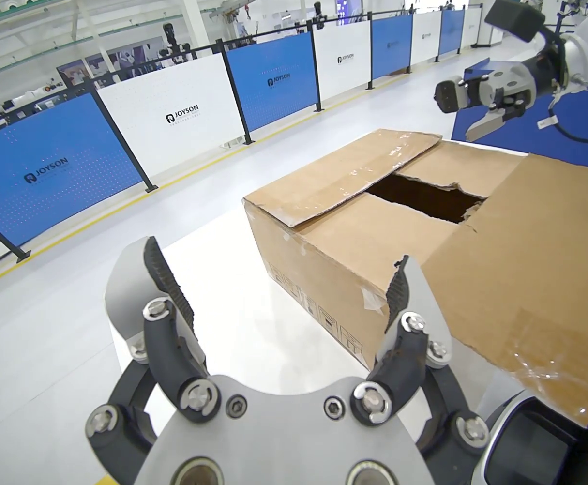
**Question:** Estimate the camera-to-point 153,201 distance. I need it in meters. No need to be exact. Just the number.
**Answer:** 2.25

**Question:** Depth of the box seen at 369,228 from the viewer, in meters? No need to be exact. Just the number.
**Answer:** 0.20

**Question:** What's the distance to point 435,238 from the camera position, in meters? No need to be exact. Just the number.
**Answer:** 0.18

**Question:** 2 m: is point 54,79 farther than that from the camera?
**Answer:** yes

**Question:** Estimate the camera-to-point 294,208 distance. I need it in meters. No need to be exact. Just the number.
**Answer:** 0.26

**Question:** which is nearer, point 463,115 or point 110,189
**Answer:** point 463,115

